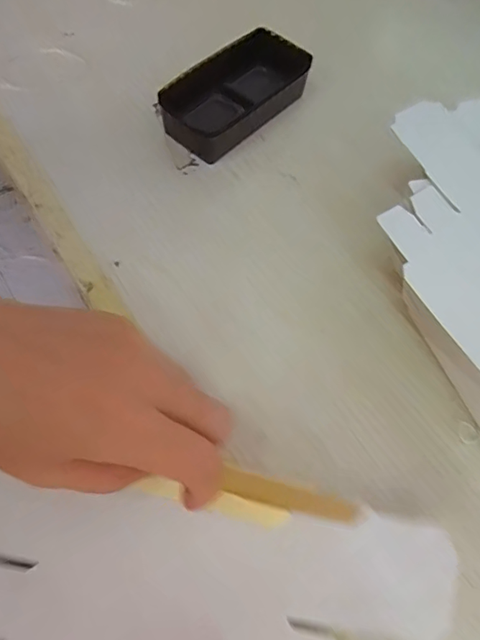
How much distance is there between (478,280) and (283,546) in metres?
0.17

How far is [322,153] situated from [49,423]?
28.7cm

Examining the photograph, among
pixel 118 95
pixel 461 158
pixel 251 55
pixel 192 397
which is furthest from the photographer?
pixel 118 95

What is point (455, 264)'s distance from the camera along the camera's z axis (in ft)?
0.86

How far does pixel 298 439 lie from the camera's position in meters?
0.26

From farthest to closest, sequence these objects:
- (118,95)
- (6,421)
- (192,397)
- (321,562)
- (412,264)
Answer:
(118,95)
(412,264)
(321,562)
(192,397)
(6,421)

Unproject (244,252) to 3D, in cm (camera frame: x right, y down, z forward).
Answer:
(0.3, -4.4, 32.3)

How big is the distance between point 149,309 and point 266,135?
0.17 metres

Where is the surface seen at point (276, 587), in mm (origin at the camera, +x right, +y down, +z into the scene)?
(16, 119, 218)

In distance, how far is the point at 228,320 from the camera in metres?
0.29

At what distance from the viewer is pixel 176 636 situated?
0.667ft

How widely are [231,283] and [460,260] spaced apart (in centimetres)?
13.3

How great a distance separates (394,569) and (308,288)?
0.17 metres

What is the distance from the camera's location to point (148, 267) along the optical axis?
30.5cm

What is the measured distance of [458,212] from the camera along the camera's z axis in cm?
27.9

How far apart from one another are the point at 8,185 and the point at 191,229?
1109mm

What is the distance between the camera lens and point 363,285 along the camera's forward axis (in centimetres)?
31.8

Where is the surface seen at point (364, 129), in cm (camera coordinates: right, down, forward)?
(10.0, -15.2, 39.0)

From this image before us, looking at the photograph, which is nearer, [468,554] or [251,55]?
[468,554]

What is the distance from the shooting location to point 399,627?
0.707 feet

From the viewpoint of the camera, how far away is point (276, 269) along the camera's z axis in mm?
320

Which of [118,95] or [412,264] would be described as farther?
[118,95]

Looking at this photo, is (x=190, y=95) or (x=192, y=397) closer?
(x=192, y=397)
